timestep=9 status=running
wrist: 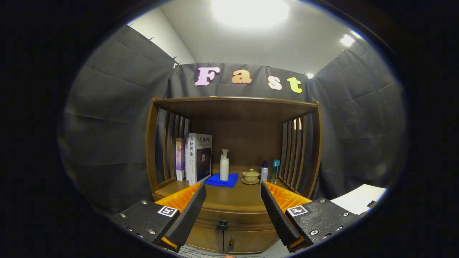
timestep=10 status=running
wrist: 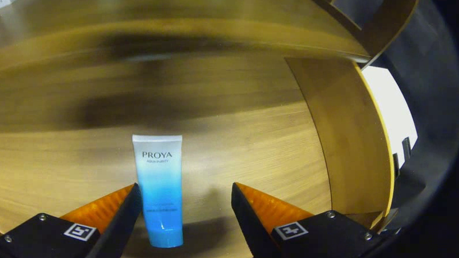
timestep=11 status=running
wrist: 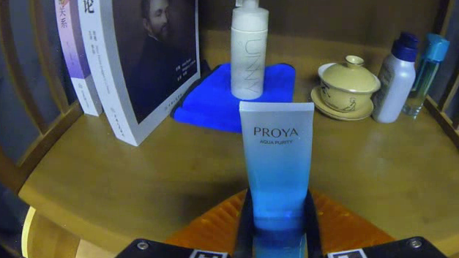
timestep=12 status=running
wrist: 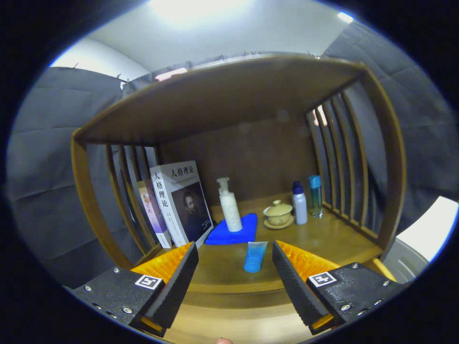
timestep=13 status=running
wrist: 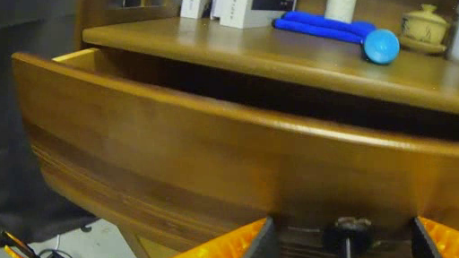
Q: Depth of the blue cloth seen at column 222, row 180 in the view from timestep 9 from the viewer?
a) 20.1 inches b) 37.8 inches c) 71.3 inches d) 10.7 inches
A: a
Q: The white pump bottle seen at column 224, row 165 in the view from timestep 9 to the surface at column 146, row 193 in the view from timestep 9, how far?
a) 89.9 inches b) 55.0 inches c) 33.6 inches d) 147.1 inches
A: c
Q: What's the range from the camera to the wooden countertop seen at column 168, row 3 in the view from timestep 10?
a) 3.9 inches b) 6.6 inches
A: a
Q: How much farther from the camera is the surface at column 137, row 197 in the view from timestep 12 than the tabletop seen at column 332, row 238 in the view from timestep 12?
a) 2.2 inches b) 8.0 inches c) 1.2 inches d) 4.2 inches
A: d
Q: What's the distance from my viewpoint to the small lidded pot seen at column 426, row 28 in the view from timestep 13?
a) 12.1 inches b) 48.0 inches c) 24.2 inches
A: a
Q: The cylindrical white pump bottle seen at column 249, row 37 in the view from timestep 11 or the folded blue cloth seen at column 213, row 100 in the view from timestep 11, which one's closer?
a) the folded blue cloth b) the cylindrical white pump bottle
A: b
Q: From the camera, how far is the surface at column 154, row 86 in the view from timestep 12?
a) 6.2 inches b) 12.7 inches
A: a
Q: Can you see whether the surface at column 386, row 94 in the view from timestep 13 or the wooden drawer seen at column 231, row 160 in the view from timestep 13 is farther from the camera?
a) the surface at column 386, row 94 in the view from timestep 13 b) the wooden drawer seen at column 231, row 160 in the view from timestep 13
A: a
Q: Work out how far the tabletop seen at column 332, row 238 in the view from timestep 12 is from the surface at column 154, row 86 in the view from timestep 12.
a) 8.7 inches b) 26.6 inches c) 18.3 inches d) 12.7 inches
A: c
